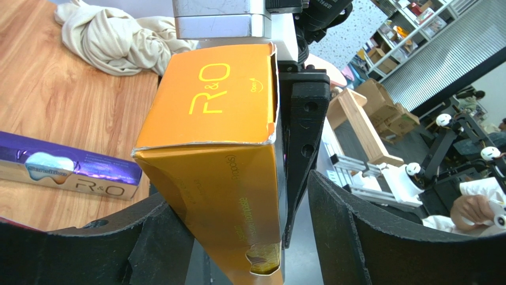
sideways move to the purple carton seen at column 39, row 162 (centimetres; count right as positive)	-27
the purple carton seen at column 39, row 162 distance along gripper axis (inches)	4
